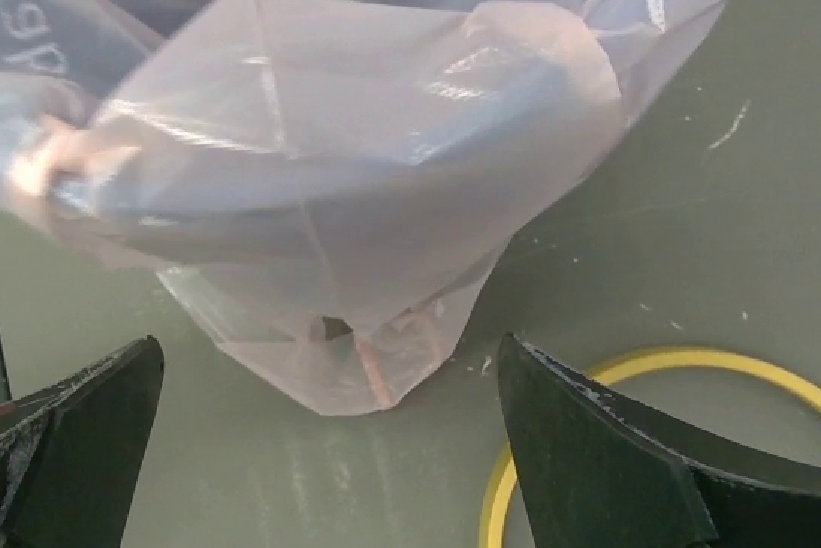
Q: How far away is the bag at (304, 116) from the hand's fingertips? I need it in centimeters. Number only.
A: 7
